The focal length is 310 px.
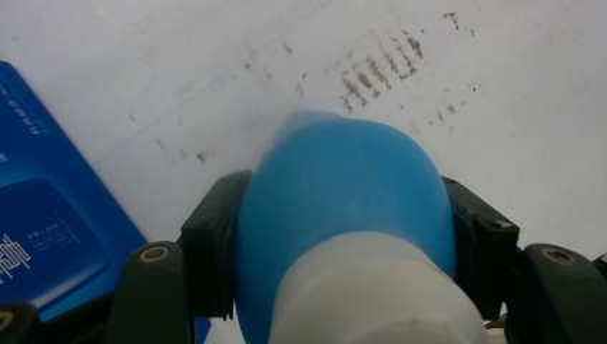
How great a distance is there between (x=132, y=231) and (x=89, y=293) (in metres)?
0.066

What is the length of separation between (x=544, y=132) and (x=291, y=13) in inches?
8.67

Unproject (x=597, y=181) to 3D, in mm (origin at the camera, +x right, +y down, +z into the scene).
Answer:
(245, 7, 258)

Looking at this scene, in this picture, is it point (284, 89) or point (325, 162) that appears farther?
point (284, 89)

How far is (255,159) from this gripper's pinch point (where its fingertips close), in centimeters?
13.6

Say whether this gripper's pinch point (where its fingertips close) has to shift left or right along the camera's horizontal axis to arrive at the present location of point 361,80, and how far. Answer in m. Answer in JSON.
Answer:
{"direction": "right", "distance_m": 0.034}

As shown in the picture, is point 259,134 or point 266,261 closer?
point 266,261

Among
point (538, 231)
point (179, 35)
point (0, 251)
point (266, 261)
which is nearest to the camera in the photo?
point (266, 261)

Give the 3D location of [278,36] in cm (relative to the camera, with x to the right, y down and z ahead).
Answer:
(-1.8, -9.9, 22.5)

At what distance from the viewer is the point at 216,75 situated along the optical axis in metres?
0.228

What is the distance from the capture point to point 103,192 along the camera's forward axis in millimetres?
230

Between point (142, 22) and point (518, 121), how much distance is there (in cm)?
29.4

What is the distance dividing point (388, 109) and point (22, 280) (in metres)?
0.239

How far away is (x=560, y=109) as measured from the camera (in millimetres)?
245

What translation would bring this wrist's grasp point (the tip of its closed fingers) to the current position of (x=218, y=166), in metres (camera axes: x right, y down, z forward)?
(-0.075, -0.012, 0.125)

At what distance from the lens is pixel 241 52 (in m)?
0.226

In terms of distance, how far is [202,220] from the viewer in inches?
3.01

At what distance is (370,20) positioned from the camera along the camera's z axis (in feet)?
0.744

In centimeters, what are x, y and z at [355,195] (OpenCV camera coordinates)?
(1.3, 0.6, 7.8)

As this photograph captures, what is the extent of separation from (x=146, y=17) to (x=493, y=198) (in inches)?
11.84

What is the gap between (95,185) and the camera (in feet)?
0.738

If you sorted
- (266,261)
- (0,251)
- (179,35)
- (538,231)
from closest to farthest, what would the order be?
(266,261)
(0,251)
(179,35)
(538,231)

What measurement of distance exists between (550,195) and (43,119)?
39.4 cm

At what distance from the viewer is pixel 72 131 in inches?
9.01

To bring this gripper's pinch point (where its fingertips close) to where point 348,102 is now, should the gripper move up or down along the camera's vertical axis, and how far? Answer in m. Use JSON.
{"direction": "up", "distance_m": 0.061}

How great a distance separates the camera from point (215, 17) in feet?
0.725

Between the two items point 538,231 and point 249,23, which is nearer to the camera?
point 249,23
